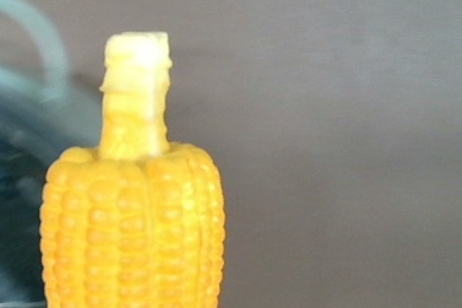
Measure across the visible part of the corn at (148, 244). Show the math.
True span ≈ 4.8 cm
Edge pixels: (42, 244), (222, 244)
Apparent span = 222 − 42 = 180 px
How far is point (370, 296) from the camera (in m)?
0.350
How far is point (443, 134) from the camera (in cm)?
32.7
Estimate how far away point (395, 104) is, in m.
0.325
